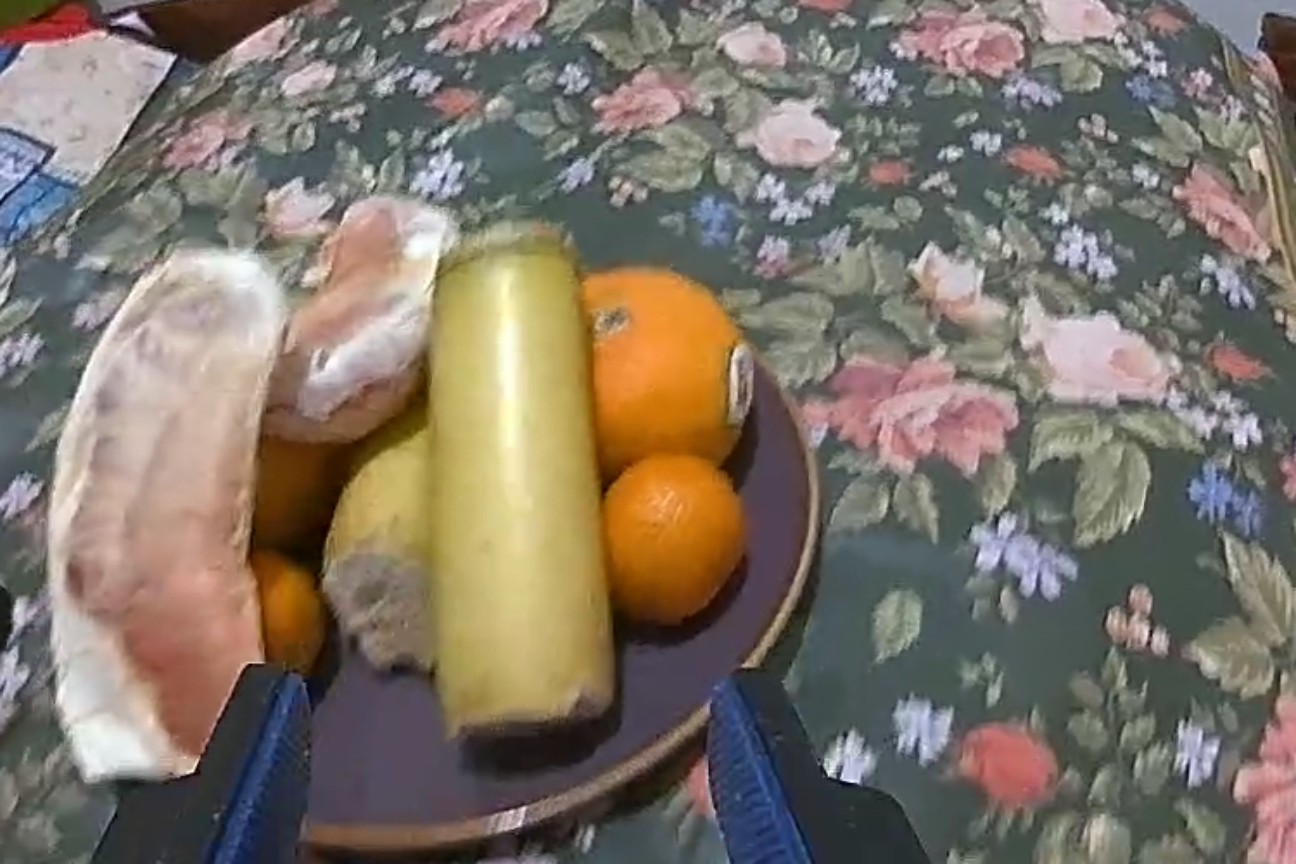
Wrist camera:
Input: Tell me how wide the long yellow-green fruit seen at column 527, row 654 is. Report lengths in mm. Answer in JSON.
Output: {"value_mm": 35}
Input: What's the distance from my viewpoint to the peeled pomelo segment seen at column 152, row 467? Report lengths in mm. Answer in JSON.
Output: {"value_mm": 219}
Input: Please compute the straight-line distance between the peeled pomelo segment seen at column 152, row 467 and the dark brown plate seen at column 393, row 787. Report lengths in mm. Answer in JSON.
Output: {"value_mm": 85}
